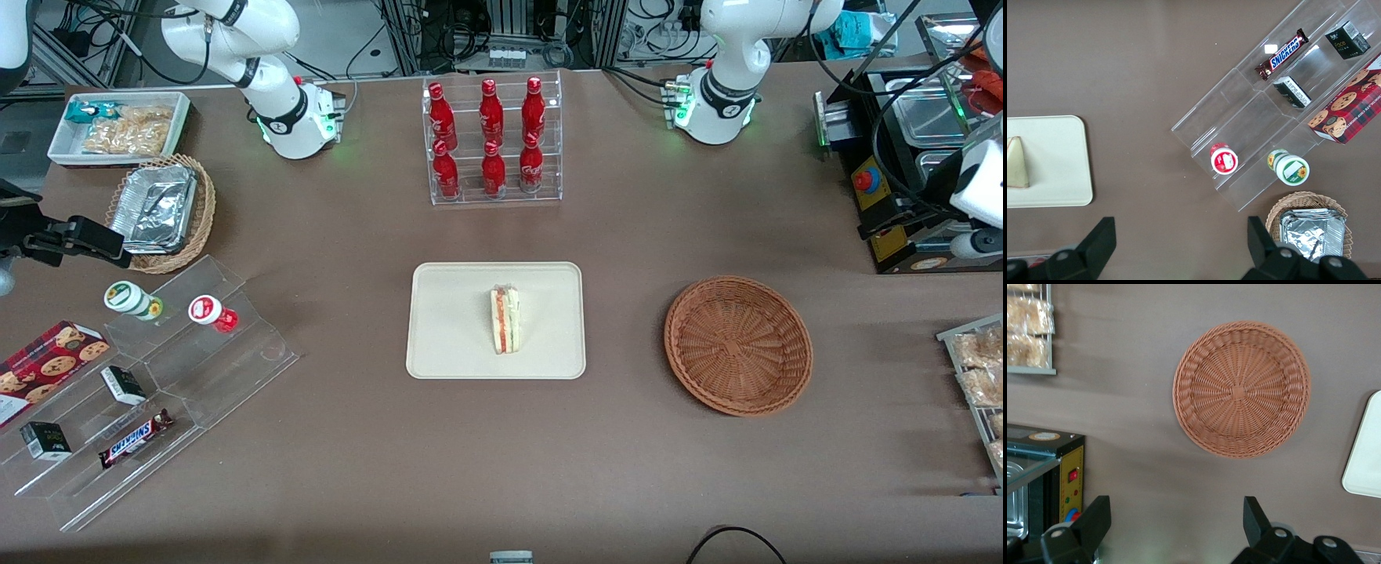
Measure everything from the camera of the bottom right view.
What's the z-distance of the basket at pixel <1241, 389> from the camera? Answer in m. 0.520m, roughly.
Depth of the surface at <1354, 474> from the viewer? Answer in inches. The surface at <1354, 474> sits about 22.4in away.
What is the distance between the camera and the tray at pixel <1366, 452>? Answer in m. Roughly 0.557m from the viewpoint.
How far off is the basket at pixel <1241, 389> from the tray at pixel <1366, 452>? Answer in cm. Best guess: 35.3cm.
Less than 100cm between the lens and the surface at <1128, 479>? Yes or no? yes
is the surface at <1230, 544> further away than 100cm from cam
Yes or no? no
